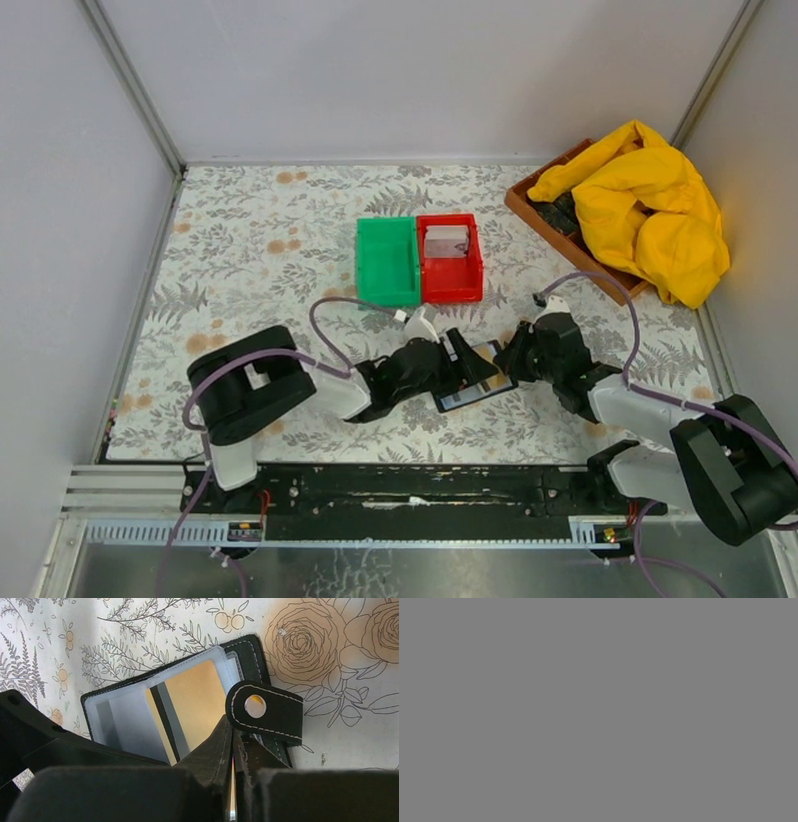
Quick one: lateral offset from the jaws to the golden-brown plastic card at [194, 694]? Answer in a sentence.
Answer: That's 23 mm to the left.
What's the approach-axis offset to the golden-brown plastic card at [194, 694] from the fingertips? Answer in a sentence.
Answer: It's 20 mm.
